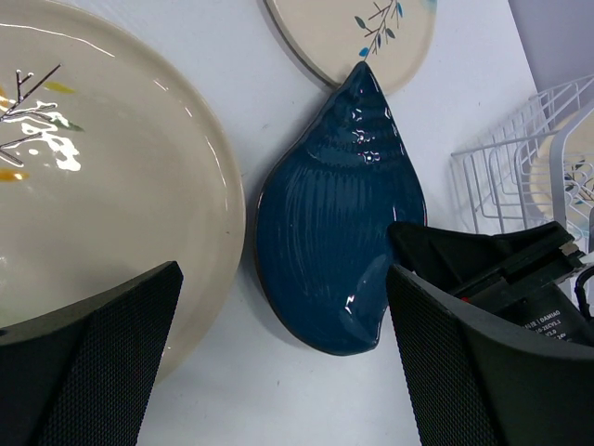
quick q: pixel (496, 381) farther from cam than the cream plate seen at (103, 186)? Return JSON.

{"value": false}

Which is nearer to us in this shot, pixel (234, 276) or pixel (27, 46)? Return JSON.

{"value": "pixel (27, 46)"}

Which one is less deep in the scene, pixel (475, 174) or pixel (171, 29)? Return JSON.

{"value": "pixel (171, 29)"}

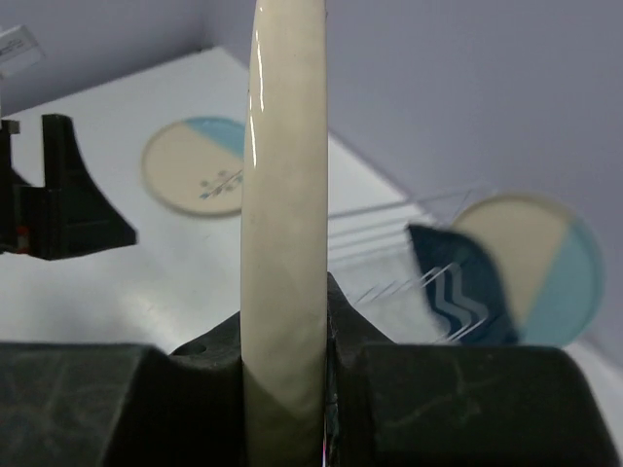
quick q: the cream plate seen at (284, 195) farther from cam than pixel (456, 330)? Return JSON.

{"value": false}

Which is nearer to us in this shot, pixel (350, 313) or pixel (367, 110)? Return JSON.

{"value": "pixel (350, 313)"}

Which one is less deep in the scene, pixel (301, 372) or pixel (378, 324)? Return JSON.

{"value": "pixel (301, 372)"}

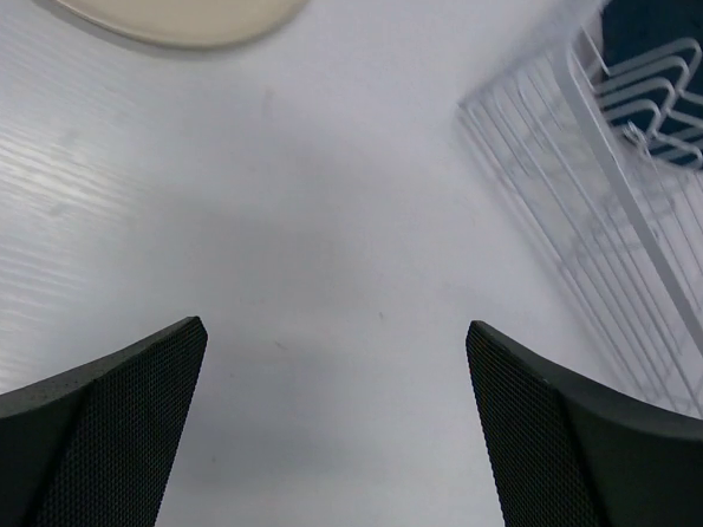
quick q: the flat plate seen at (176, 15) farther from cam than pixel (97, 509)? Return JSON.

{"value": true}

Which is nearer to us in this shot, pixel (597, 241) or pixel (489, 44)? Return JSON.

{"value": "pixel (489, 44)"}

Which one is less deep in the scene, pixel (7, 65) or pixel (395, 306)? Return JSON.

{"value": "pixel (7, 65)"}

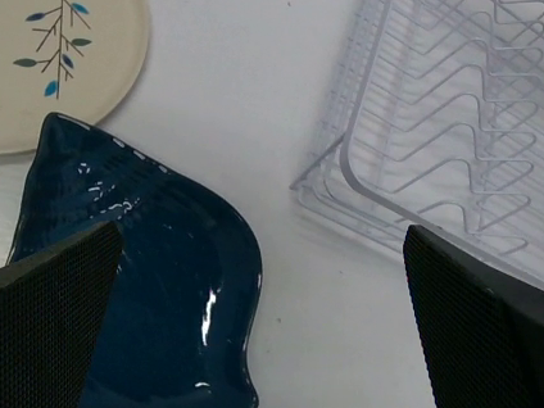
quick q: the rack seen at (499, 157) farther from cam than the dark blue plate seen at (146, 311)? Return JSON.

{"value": true}

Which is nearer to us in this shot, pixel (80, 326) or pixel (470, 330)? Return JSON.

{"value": "pixel (470, 330)"}

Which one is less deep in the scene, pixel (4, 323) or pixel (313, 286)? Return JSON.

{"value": "pixel (4, 323)"}

